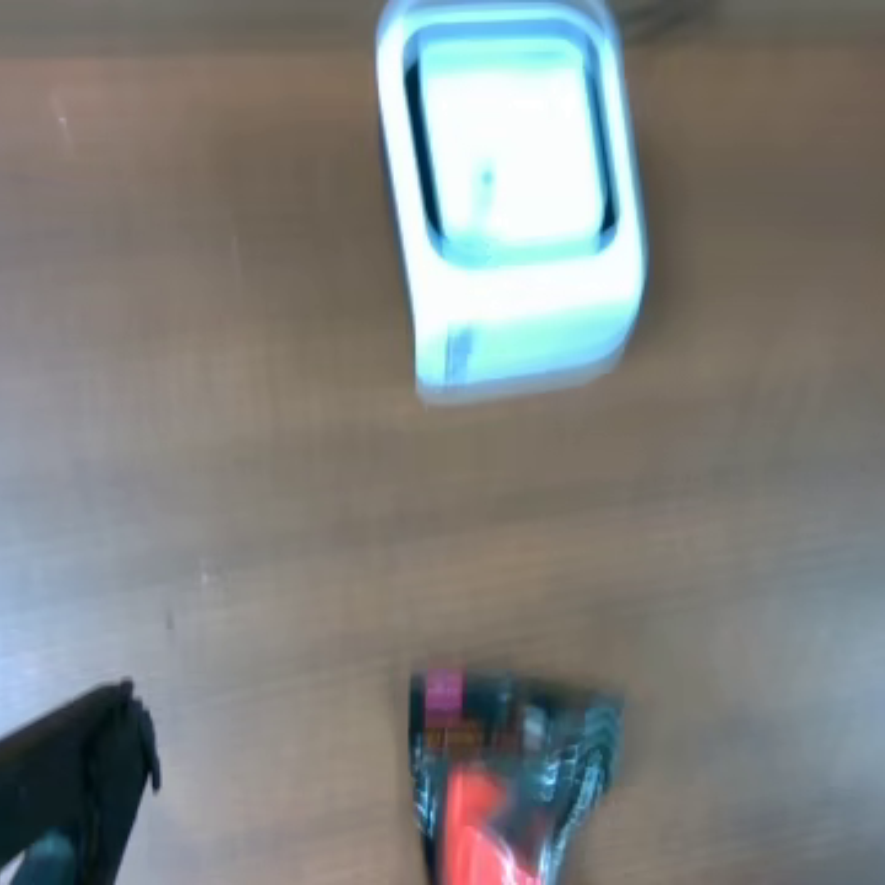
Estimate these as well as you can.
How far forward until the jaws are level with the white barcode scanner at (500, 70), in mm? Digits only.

247

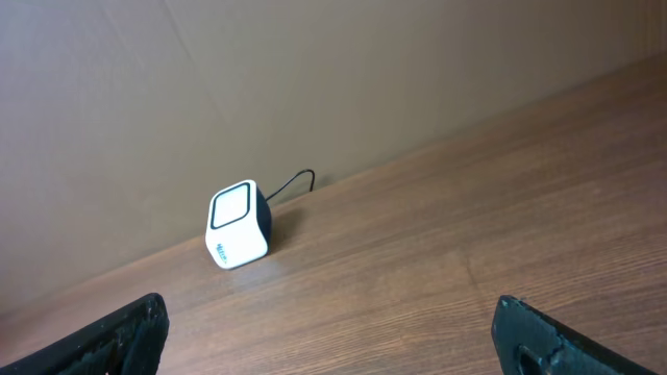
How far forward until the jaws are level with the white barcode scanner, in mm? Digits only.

385

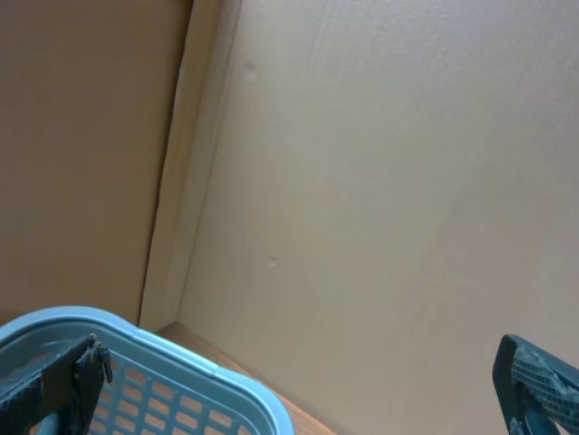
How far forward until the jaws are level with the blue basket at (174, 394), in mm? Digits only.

219

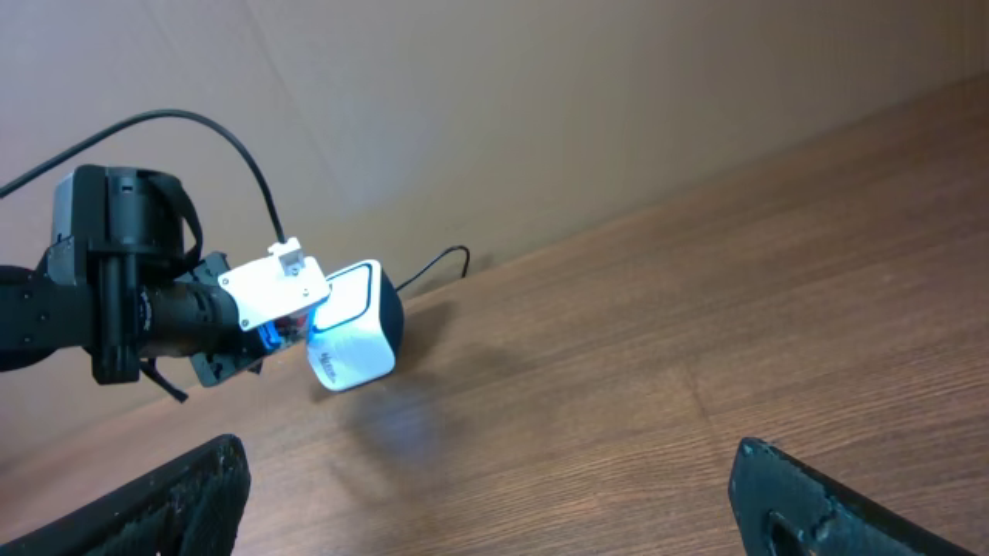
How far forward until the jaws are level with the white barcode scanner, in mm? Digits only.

370

